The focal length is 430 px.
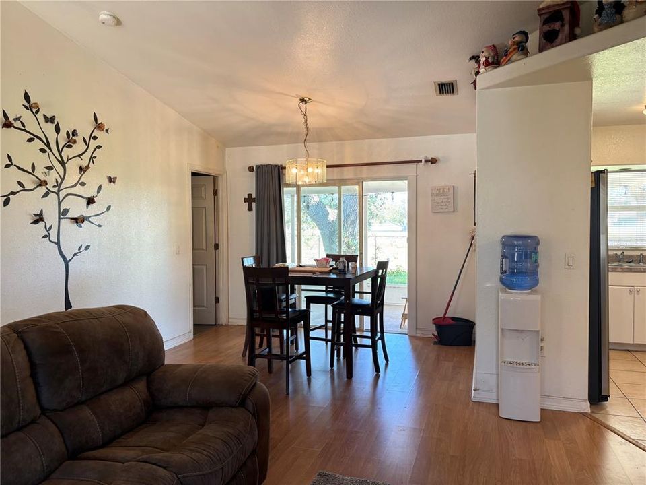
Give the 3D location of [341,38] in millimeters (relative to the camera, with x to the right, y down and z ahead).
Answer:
(140, -1543, 3279)

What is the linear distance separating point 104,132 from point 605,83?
4195 mm

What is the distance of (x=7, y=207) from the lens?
3115 mm

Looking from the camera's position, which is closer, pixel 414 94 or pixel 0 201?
pixel 0 201

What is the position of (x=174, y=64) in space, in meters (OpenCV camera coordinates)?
(-1.34, -1.61, 3.93)

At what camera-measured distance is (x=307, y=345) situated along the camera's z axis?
383 cm

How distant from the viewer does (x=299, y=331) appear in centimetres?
577

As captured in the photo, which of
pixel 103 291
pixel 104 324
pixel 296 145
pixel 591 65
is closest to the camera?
pixel 104 324

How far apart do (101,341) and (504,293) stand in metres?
2.60

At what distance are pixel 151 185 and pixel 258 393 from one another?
126 inches

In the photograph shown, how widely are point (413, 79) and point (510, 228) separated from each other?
163 centimetres

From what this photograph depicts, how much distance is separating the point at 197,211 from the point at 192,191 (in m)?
0.29

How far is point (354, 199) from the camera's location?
223 inches

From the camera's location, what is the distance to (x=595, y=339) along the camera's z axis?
10.6 feet

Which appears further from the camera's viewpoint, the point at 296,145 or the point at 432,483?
the point at 296,145

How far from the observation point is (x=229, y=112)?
16.1 feet

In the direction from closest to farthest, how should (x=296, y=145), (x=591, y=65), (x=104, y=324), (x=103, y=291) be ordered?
(x=104, y=324) → (x=591, y=65) → (x=103, y=291) → (x=296, y=145)

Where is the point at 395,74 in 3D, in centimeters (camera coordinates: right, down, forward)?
(64, -148, 383)

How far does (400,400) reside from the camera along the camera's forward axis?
11.0 ft

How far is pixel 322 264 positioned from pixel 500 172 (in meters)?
1.95

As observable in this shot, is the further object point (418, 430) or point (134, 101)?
point (134, 101)

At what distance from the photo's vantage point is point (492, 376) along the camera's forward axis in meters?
3.30

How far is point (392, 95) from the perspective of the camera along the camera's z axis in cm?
427
